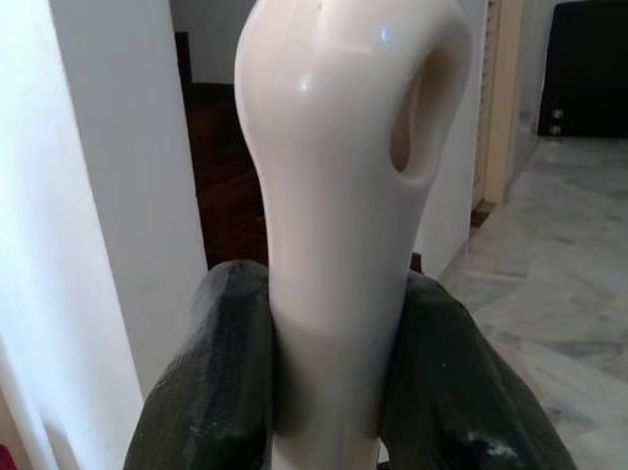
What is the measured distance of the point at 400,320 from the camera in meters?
0.07

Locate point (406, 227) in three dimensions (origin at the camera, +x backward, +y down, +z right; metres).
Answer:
(-0.067, -0.001, 0.012)

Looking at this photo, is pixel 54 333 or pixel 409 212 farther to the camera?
pixel 54 333

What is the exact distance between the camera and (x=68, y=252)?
595 mm

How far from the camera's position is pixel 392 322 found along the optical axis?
0.238ft

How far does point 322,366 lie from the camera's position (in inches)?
2.85

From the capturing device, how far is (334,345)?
7.0cm

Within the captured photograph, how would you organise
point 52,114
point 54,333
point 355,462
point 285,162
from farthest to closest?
point 54,333 → point 52,114 → point 355,462 → point 285,162

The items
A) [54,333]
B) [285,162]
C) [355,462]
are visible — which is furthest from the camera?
[54,333]

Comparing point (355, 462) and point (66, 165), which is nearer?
point (355, 462)

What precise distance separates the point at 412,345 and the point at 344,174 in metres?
0.02

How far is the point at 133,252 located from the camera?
1.880 feet

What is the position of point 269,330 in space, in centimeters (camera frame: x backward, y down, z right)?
(-6.8, 1.3, -0.6)

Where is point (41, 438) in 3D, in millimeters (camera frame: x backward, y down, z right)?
(-907, 384, -513)

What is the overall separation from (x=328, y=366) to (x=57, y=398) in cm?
86.7

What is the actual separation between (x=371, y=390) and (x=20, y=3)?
546 mm

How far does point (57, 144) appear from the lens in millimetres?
521

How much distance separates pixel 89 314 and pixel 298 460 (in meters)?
0.61

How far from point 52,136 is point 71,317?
0.849ft

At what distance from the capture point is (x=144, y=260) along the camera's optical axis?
23.11 inches

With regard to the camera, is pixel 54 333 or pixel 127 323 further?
pixel 54 333

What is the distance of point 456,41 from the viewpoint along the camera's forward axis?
0.06 metres

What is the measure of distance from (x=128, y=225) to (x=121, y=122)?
11.4cm
